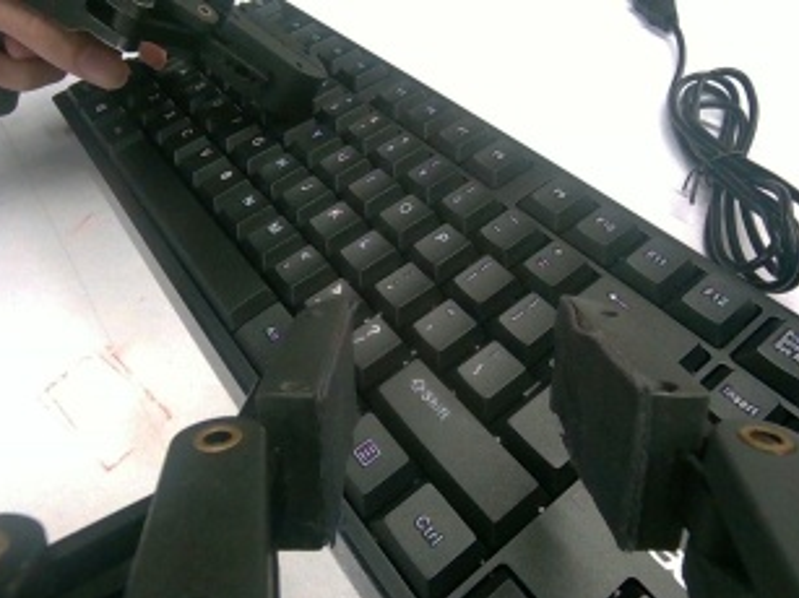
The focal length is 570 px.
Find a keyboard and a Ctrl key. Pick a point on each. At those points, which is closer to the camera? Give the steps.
Keyboard: at (381, 201), depth ≈ 19.2 cm
Ctrl key: at (430, 544), depth ≈ 12.4 cm
Comparison: 12.4 < 19.2
Closer to the camera: Ctrl key
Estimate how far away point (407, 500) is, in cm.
13.0
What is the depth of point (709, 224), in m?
0.195
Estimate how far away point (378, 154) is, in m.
0.206
